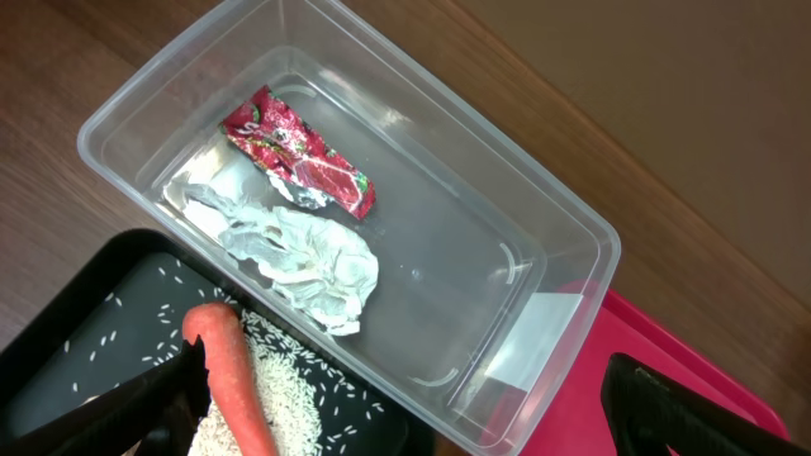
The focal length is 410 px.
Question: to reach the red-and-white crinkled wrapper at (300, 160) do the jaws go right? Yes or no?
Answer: no

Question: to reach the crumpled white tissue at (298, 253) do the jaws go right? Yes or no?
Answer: no

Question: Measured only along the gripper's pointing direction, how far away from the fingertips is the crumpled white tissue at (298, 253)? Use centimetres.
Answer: 19.9 cm

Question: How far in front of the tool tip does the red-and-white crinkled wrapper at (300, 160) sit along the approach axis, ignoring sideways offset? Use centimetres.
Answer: 26.3 cm

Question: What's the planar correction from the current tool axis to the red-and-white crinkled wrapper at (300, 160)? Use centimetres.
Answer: left by 8.8 cm and down by 2.7 cm

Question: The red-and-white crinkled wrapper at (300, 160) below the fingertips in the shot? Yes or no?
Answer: no

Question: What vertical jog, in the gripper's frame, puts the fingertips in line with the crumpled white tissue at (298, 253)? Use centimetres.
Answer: down by 8.1 cm

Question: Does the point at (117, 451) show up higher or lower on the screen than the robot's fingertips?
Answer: lower

